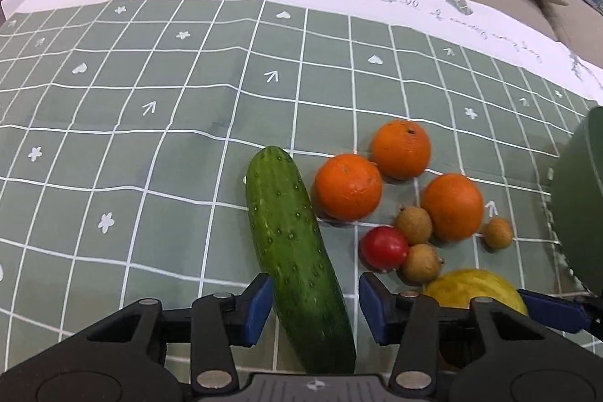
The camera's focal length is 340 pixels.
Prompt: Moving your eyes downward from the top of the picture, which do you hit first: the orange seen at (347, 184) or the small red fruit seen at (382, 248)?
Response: the orange

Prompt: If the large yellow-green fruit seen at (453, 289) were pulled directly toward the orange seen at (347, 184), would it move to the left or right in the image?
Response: left

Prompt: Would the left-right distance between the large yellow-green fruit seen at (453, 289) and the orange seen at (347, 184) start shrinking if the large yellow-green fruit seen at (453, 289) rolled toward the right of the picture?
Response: no

